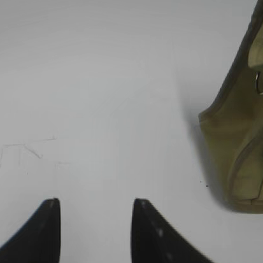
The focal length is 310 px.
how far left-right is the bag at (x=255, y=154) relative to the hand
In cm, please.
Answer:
right: 12.1 centimeters
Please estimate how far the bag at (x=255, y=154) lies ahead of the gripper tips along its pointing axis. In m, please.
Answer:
0.118 meters
